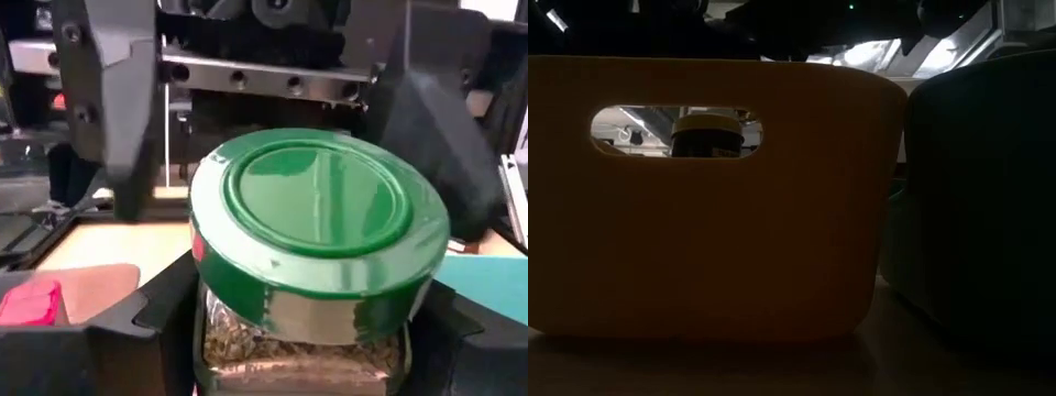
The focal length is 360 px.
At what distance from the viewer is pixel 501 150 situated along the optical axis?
595 mm

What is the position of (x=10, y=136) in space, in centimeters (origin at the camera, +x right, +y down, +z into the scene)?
(-128.1, -31.4, 170.4)

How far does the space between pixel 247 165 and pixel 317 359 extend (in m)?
0.040

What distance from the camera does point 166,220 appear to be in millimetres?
636

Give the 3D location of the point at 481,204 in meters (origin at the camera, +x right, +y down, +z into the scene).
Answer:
(0.043, 0.001, 0.074)

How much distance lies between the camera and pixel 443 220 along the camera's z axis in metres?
0.067

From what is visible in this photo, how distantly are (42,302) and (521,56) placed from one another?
36.5 centimetres

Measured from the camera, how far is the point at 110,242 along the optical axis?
1.859 ft

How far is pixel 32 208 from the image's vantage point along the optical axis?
263.4cm

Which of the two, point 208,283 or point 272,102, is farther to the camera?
point 272,102

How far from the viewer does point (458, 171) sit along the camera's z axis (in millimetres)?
78

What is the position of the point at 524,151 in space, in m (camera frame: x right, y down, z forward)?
(0.802, -0.144, 1.151)

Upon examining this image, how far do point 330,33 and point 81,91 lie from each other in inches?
3.58

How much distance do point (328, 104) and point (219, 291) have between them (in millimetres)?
102

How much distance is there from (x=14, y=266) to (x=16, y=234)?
88.86 inches

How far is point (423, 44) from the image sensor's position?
0.110 m

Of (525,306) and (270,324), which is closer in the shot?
(270,324)

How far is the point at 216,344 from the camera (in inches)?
2.74

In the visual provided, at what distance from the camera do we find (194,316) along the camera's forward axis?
0.258 feet

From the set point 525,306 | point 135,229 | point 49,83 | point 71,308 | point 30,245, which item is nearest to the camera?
point 49,83

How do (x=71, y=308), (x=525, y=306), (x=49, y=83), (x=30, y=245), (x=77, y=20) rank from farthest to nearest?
(x=30, y=245) → (x=525, y=306) → (x=71, y=308) → (x=49, y=83) → (x=77, y=20)

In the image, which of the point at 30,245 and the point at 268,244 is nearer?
the point at 268,244

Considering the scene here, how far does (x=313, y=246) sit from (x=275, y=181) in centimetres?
1.7
